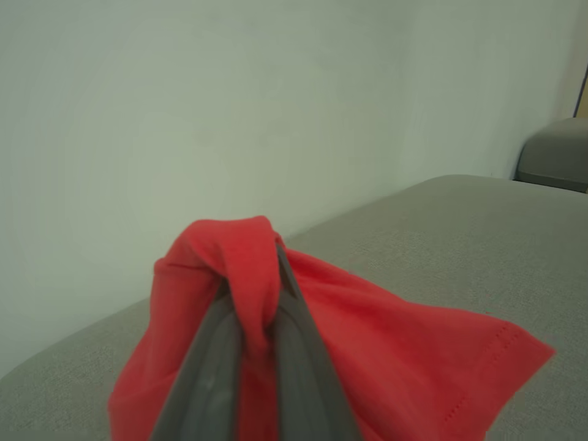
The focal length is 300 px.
closer one (the spot at <101, 392>, the spot at <67, 247>) - the spot at <101, 392>
estimated depth of the spot at <399, 93> - 58 cm
depth reading for the spot at <94, 247> - 32 cm
the spot at <38, 127> camera distance - 26 cm
the spot at <99, 255> distance to camera - 33 cm
the spot at <255, 51> observed depth - 36 cm
est. distance the spot at <67, 247> to the spot at <99, 255> - 3 cm
